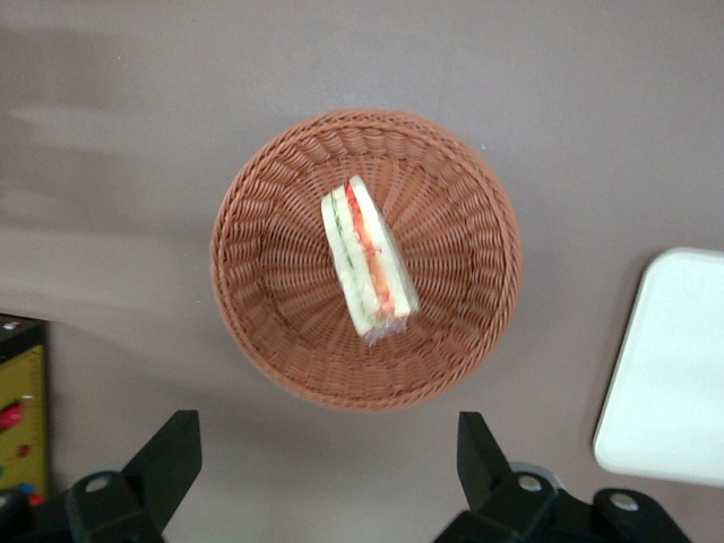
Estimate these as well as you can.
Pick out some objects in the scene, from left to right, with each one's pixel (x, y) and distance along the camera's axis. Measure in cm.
1. yellow black box: [24, 424], 47.7 cm
2. brown wicker basket: [277, 291], 46.5 cm
3. wrapped sandwich: [380, 294], 35.0 cm
4. white plastic tray: [663, 415], 49.9 cm

